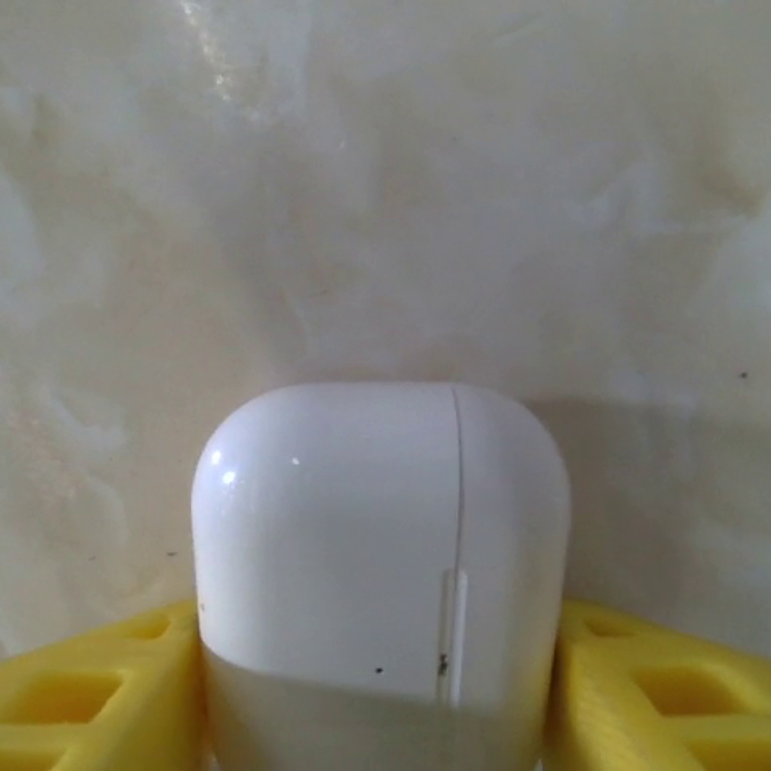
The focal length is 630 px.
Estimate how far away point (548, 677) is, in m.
0.079
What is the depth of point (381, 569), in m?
0.068
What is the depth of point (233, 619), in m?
0.072
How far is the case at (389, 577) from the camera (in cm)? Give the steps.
Physical span ≈ 4.3 cm
Opposite edges: (196, 577), (562, 577)
Span in the image = 562 − 196 = 366 px
Depth = focal length × physical span / span in the image = 630 × 4.3 / 366 = 7.4 cm
